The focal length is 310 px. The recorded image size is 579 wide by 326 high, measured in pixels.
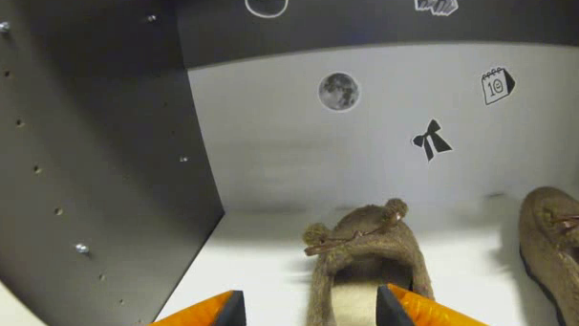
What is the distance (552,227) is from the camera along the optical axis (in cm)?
15.6

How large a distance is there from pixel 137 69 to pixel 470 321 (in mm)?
291

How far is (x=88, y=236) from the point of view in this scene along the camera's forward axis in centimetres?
16.7

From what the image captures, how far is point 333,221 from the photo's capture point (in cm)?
33.8

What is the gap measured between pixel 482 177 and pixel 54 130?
1.311 ft

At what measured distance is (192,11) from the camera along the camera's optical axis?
27.3 cm

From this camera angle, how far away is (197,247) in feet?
1.018

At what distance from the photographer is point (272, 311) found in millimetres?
225

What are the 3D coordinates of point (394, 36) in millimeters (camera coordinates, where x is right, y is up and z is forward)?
(98, 135, 254)

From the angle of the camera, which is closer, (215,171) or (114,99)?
(114,99)

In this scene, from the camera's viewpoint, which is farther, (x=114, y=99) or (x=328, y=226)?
(x=328, y=226)

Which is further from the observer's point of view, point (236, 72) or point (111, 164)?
point (236, 72)

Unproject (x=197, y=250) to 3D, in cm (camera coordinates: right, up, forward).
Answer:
(-10.1, -10.9, 31.0)

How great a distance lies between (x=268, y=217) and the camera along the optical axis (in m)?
0.364

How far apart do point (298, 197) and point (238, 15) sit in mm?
235

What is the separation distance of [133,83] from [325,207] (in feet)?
0.833

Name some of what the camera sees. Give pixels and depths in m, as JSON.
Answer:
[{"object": "white shelf", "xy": [258, 261], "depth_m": 0.291}]

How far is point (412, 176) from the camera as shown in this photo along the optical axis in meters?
0.316
